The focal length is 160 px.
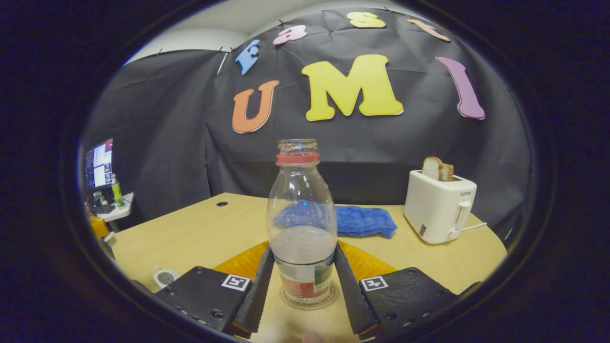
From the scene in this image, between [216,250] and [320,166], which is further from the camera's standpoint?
[320,166]

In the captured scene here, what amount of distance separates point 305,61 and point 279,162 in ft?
2.52

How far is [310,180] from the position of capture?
103mm

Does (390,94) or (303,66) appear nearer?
(390,94)

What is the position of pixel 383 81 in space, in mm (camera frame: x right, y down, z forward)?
(282, -385, 401)

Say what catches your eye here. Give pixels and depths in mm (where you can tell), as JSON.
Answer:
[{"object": "blue cloth", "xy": [362, 220], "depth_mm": 397}, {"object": "white toaster", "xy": [441, 206]}]

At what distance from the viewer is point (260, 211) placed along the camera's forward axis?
55.6 centimetres

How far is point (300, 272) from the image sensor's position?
100mm

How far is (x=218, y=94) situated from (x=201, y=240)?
1.22 metres

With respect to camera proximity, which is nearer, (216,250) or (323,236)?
(323,236)

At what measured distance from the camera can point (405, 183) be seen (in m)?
0.45

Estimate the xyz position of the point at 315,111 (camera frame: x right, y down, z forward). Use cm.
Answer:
(3.8, -28.8, 55.6)

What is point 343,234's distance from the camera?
364mm

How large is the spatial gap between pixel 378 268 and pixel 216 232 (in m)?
0.46

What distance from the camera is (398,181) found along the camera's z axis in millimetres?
463

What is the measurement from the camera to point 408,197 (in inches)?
15.89

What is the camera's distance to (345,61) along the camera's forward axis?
460mm

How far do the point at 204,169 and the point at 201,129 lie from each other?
0.36m
